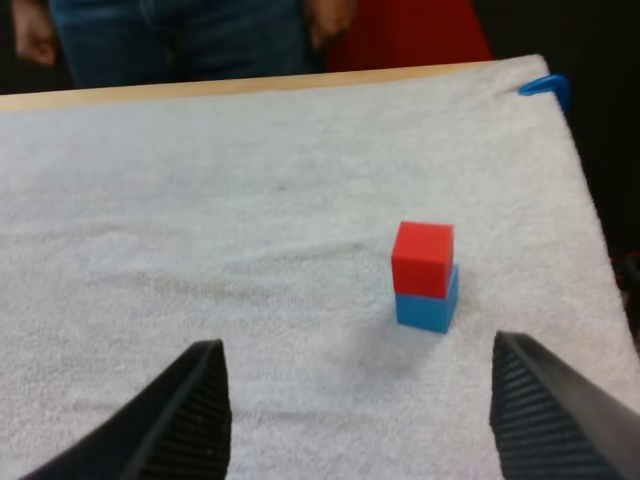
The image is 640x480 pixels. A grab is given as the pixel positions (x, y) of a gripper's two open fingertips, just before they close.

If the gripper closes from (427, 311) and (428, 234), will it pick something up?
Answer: Yes

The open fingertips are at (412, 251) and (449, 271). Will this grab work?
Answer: No

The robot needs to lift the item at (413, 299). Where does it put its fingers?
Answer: [[382, 266], [465, 274]]

